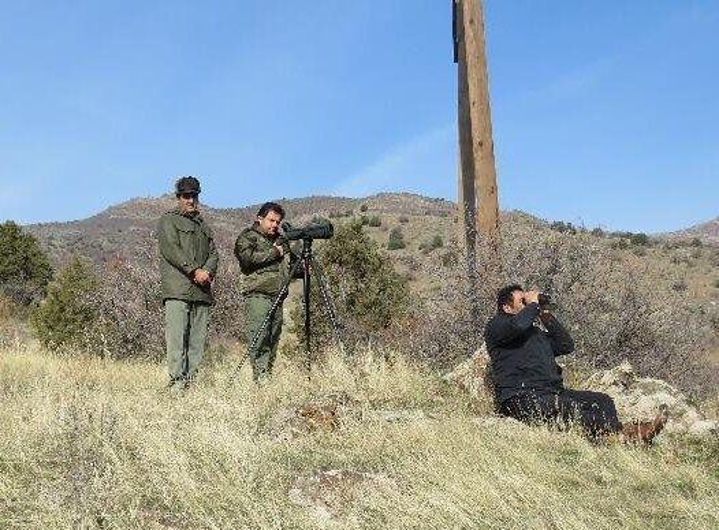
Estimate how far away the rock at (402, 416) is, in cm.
575.6
